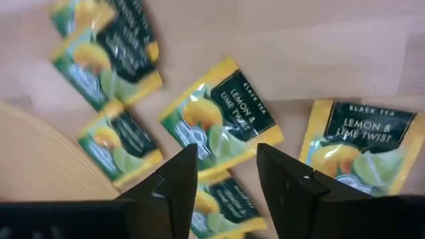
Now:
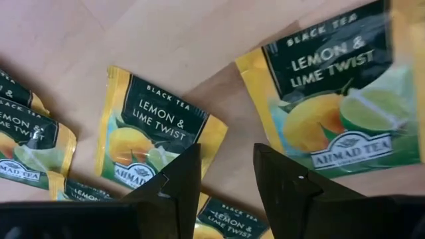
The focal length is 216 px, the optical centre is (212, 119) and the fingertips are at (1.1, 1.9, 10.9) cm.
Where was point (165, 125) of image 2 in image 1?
[240, 114]
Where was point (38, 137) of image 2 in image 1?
[131, 71]
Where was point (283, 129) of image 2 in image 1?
[312, 154]
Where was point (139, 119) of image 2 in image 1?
[224, 100]
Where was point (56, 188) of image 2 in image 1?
[107, 113]
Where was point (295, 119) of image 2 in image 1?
[324, 152]
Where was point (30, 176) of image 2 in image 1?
[96, 95]
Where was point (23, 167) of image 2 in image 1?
[97, 86]
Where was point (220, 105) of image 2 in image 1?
[285, 120]
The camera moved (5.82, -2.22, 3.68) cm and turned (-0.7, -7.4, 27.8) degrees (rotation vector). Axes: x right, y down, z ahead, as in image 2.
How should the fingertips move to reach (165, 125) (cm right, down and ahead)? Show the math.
Match in image 1: (240, 114)
Lens distortion: small
Corrected for the turn = (240, 114) rotated by (0.7, 7.4, -27.8) degrees = (262, 92)
Parallax in x = 262 − 165 = 97 px
Pixels from centre = 262 − 212 = 50 px
Depth = (focal length × move right − pixels from centre × move ahead) / parallax = (216 × 5.82 − 50 × 3.68) / 97 = (1257.12 − 184) / 97 = 1073.12 / 97 = 11.1 cm
Right of the camera = (x − centre x) × depth / focal length = (165 − 212) × 11.1 / 216 = -2.4 cm
Down from the camera = (y − centre y) × depth / focal length = (125 − 119) × 11.1 / 216 = 0.3 cm
From the fingertips = (right, down, depth) − fingertips = (-2.4, 0.3, 11.1) − (1.1, 1.9, 10.9) = (-3.5, -1.6, 0.2) cm
Between the fingers? maybe
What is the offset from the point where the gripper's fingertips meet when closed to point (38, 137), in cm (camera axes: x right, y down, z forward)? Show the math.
Match in image 1: (131, 71)
Lens distortion: small
Corrected for the turn = (131, 71) rotated by (0.7, 7.4, -27.8) degrees = (148, 106)
Parallax in x = 148 − 38 = 110 px
Pixels from centre = 148 − 212 = -64 px
Depth = (focal length × move right − pixels from centre × move ahead) / parallax = (216 × 5.82 − (-64) × 3.68) / 110 = (1257.12 − (-235.52)) / 110 = 1492.64 / 110 = 13.6 cm
Right of the camera = (x − centre x) × depth / focal length = (38 − 212) × 13.6 / 216 = -11.0 cm
Down from the camera = (y − centre y) × depth / focal length = (137 − 119) × 13.6 / 216 = 1.1 cm
From the fingertips = (right, down, depth) − fingertips = (-11.0, 1.1, 13.6) − (1.1, 1.9, 10.9) = (-12.1, -0.8, 2.7) cm
Between the fingers? no
